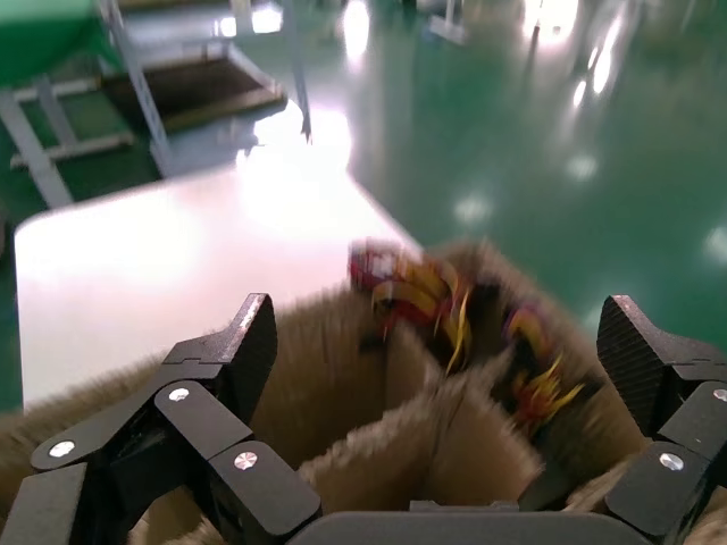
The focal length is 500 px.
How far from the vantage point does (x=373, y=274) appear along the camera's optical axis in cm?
35.5

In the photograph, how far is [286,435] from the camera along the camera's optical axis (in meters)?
0.414

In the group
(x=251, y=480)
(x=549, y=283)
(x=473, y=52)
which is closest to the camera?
(x=251, y=480)

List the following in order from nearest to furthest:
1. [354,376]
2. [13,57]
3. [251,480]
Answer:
[251,480] < [354,376] < [13,57]

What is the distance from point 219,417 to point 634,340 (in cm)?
10.0

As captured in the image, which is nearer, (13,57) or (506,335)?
(506,335)

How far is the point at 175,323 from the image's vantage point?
74.2 centimetres

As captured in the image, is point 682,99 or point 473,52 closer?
point 682,99

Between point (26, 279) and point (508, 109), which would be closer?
point (26, 279)

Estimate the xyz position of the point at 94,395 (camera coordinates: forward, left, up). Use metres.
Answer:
(0.329, 0.171, -0.079)

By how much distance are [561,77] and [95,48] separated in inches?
100.21

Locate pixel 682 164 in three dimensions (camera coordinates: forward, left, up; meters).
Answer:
(2.113, -1.437, 0.490)

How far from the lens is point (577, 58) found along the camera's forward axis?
10.085ft

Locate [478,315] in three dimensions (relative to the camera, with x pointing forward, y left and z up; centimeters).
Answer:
(38.6, -9.2, -3.4)

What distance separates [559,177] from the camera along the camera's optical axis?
2.123 metres

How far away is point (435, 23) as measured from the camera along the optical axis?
3833 millimetres

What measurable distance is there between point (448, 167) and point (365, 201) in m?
1.450

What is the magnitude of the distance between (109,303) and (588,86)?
2835mm

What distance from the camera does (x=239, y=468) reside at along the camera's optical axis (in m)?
0.081

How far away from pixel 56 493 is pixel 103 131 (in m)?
2.837

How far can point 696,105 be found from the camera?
2513 mm

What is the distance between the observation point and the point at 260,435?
15.71 inches

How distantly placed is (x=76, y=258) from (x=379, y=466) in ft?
2.493
